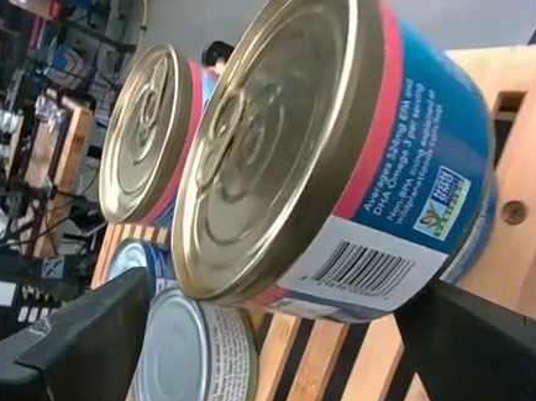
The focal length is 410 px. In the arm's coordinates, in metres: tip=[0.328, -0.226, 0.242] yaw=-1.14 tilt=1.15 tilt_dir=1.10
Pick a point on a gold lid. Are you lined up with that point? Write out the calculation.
Gold lid: at (285, 122)
Going straight down, the gripper lands at: (279, 290)
Gap right in the image ≈ 0.034 m
Gap up in the image ≈ 0.022 m
Image right, in the arm's axes = (cos(yaw), sin(yaw)) = (cos(-1.14), sin(-1.14)) = (0.418, -0.909)
Image up, in the arm's axes = (-sin(yaw), cos(yaw)) = (0.909, 0.418)
Move = gap right · image right + gap up · image up = 0.034 · (0.418, -0.909) + 0.022 · (0.909, 0.418) = (0.034, -0.022) m
New position = tip + move = (0.328, -0.226) + (0.034, -0.022) = (0.362, -0.248) m
Length of the move = √(0.034² + (-0.022)²) = 0.040 m
Lined up (within 0.02 m)? 0.040 ≥ 0.02, so no
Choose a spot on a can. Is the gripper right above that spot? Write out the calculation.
Can: at (167, 90)
Going straight down, the gripper lands at: (279, 290)
Gap right in the image ≈ -0.045 m
Gap up in the image ≈ 0.096 m
Image right, in the arm's axes = (cos(yaw), sin(yaw)) = (cos(-1.14), sin(-1.14)) = (0.418, -0.909)
Image up, in the arm's axes = (-sin(yaw), cos(yaw)) = (0.909, 0.418)
Move = gap right · image right + gap up · image up = -0.045 · (0.418, -0.909) + 0.096 · (0.909, 0.418) = (0.068, 0.081) m
New position = tip + move = (0.328, -0.226) + (0.068, 0.081) = (0.396, -0.145) m
Length of the move = √(0.068² + 0.081²) = 0.106 m
Lined up (within 0.02 m)? 0.106 ≥ 0.02, so no
